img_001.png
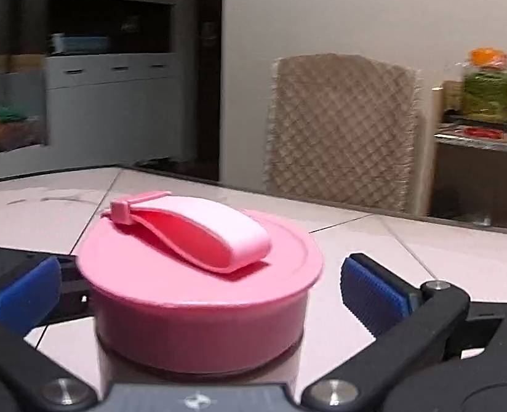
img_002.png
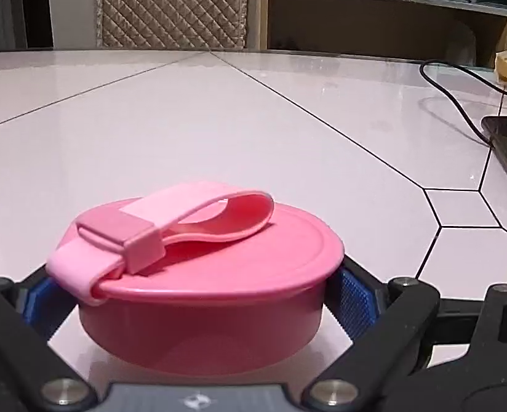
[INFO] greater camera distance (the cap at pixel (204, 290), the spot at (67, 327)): the spot at (67, 327)
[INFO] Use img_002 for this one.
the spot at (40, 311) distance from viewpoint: 0.102 meters
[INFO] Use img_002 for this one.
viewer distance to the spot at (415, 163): 0.315 meters
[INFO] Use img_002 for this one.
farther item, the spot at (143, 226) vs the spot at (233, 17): the spot at (233, 17)
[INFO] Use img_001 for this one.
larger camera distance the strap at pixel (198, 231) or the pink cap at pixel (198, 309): the strap
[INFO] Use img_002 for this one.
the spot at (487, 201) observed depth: 0.274 meters
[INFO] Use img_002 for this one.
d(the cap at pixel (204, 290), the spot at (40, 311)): 0.041 meters
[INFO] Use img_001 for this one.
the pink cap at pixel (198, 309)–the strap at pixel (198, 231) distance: 0.030 meters
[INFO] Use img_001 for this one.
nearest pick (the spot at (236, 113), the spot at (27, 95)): the spot at (236, 113)
